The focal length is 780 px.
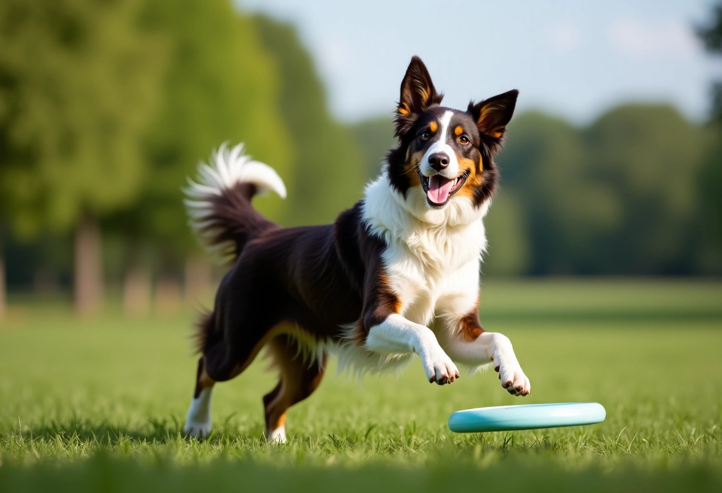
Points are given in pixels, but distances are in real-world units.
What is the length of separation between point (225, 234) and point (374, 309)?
2.01 metres

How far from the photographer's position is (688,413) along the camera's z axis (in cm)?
647

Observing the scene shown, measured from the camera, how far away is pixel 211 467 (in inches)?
137

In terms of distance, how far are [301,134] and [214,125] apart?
477 inches

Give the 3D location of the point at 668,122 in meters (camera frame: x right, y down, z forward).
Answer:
(28.47, -11.47, 72.24)

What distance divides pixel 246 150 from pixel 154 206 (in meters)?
4.21

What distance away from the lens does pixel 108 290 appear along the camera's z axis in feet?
185

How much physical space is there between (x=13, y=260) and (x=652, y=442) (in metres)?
56.8

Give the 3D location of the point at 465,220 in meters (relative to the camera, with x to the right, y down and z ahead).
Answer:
(0.66, -0.17, 4.95)

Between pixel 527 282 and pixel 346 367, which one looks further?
pixel 527 282

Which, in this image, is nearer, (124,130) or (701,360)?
(701,360)

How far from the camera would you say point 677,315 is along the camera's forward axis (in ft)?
90.8

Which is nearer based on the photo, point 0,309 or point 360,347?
point 360,347

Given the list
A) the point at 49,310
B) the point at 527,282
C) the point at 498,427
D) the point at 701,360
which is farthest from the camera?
the point at 527,282

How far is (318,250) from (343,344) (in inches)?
25.8

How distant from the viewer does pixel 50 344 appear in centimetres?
1640

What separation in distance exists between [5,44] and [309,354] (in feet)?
57.6

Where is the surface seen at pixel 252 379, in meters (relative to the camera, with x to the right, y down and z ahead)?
(-1.64, 2.01, 11.91)

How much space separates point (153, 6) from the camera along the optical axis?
89.5ft

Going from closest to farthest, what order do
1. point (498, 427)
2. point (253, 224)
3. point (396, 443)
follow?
point (498, 427), point (396, 443), point (253, 224)

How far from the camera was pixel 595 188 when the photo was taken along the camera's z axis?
7094 cm

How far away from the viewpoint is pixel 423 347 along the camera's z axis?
4.24 metres

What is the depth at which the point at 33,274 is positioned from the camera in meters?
57.5
